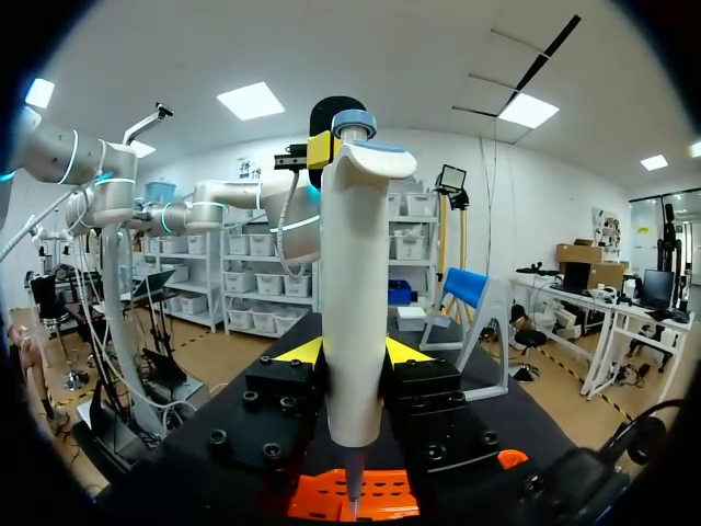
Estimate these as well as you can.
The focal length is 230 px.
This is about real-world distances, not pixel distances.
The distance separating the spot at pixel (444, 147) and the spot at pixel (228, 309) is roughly 333 cm.
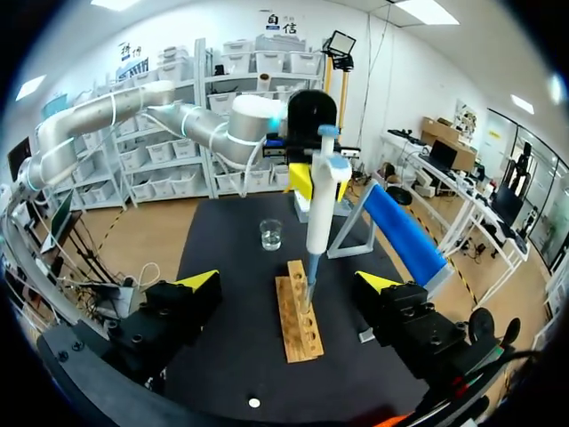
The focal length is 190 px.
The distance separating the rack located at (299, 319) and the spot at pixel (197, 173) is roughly 210 cm.
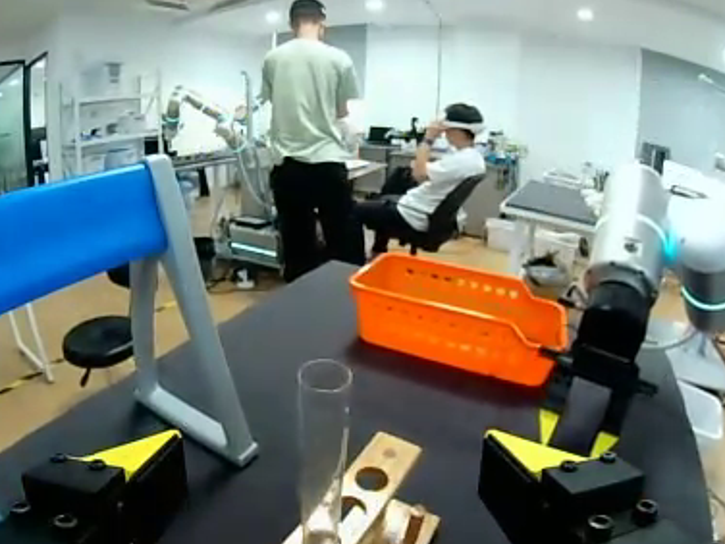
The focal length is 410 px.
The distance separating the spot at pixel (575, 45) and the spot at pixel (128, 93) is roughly 542 cm.
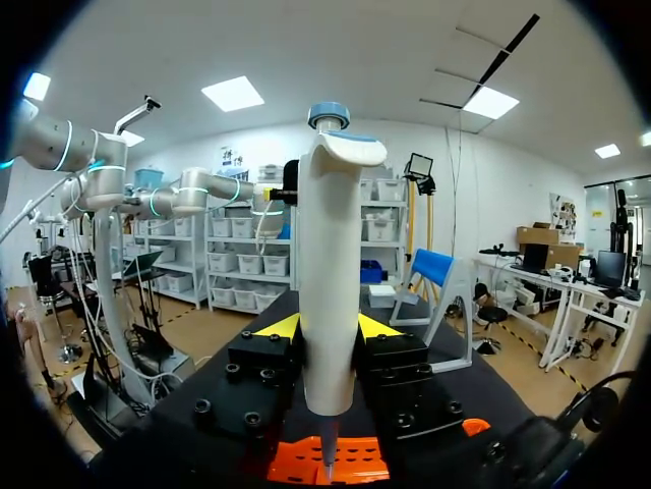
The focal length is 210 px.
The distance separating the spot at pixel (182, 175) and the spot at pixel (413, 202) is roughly 196 cm.
